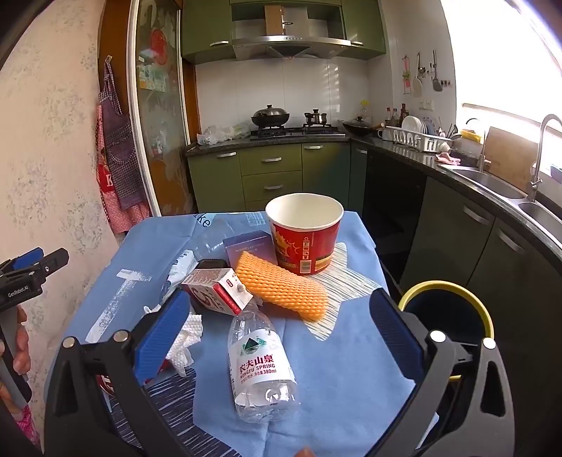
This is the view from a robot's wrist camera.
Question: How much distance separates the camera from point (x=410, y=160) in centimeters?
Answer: Around 85.6 centimetres.

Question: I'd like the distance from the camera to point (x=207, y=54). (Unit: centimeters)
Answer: Around 128.3 centimetres.

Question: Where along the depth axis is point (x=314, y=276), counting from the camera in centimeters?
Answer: Around 37.3 centimetres.

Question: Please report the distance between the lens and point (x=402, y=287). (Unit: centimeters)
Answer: Around 107.3 centimetres.

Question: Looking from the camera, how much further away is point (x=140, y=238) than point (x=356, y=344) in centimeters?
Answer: Around 27.0 centimetres.

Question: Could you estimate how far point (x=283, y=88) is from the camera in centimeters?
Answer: Around 171.1 centimetres.

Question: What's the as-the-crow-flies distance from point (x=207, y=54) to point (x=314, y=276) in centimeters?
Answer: Around 191.9 centimetres.

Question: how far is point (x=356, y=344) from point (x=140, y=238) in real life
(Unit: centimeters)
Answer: Around 57.6 centimetres.

